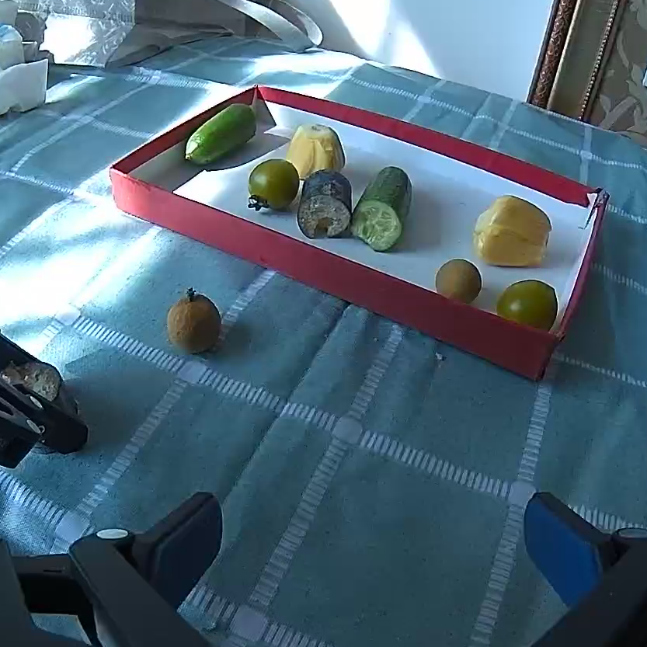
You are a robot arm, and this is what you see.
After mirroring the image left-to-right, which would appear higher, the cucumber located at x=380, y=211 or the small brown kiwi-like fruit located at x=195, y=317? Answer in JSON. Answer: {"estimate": "the cucumber"}
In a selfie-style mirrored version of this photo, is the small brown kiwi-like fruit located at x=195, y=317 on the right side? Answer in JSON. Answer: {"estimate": "yes"}
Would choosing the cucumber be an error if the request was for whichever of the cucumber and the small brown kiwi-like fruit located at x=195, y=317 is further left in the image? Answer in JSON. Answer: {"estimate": "yes"}
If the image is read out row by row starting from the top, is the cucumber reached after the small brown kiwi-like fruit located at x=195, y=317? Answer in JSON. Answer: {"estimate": "no"}
